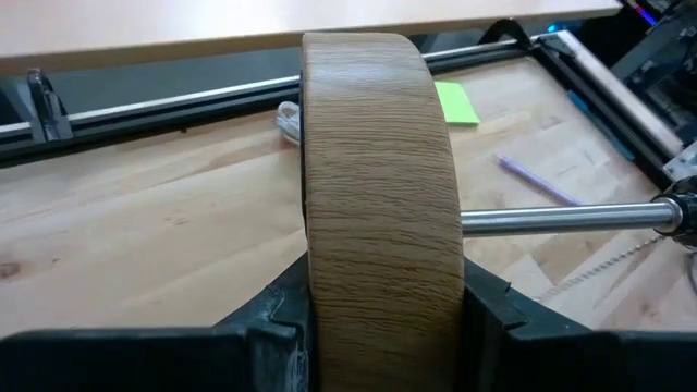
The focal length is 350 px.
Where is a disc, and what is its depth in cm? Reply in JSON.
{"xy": [380, 207], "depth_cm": 7.8}
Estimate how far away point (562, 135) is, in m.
0.54
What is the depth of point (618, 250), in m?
0.45
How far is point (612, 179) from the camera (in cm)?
52.4
